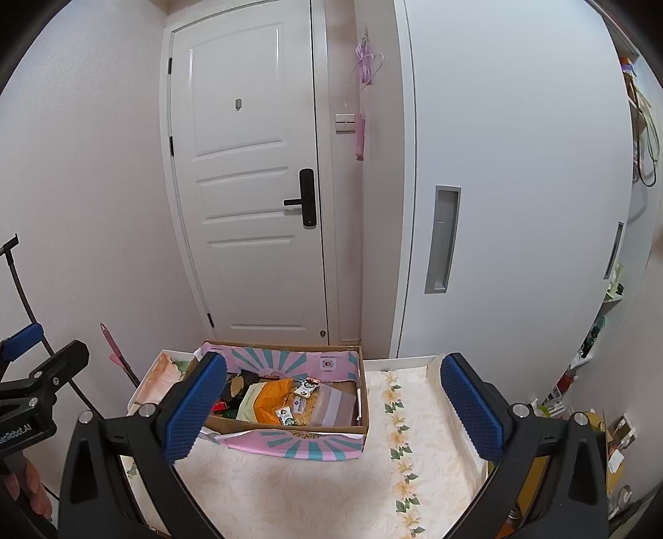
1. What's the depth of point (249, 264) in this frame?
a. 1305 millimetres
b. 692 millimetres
a
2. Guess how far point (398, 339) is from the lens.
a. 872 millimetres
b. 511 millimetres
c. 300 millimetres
b
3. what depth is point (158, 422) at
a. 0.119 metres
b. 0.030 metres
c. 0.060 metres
c
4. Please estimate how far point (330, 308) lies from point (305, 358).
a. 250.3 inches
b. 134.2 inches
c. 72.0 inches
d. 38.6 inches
d
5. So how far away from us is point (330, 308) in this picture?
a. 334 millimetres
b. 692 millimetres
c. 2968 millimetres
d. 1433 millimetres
d
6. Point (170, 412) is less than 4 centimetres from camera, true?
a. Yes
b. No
b
